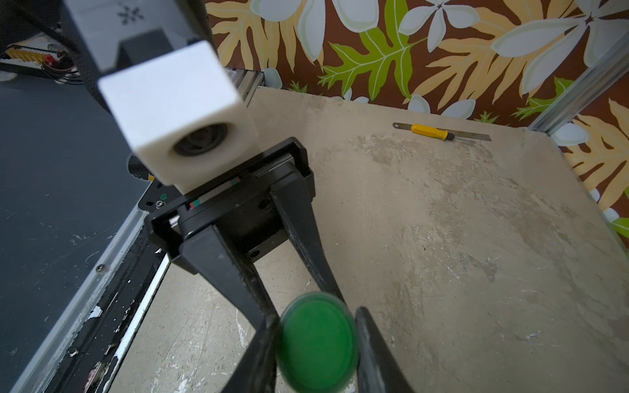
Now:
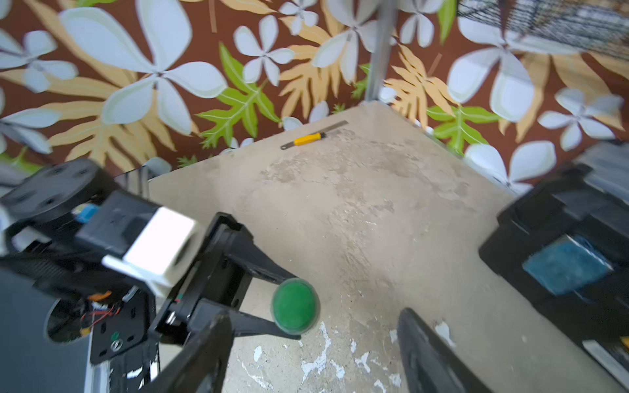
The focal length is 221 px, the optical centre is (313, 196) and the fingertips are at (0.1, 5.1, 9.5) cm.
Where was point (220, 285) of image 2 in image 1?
[246, 224]
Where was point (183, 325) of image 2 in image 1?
[179, 239]
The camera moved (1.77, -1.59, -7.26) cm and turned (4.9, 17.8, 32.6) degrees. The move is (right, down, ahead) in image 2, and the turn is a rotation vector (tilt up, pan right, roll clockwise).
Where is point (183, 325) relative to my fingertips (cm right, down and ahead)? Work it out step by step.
Match in image 1: (179, 239)
Lens distortion: small
With the camera's turn undone = (179, 239) rotated by (-4.9, -17.8, -32.6) degrees = (126, 382)
Disparity in x = 126 - 183 = -57 px
Pixels from centre = 126 - 313 = -187 px
Depth = (focal length × move right - pixels from centre × move ahead) / disparity = (221 × 1.77 - (-187) × (-7.26)) / (-57) = (391.17 - 1357.62) / (-57) = -966.45 / (-57) = 17.0 cm
Right of the camera ≈ -10.0 cm
Down from the camera ≈ 9.3 cm
Offset = (right, down, depth) - fingertips = (-10.0, 9.3, 17.0) - (0.1, 5.1, 9.5) = (-10.1, 4.2, 7.5) cm
Between the fingers? no
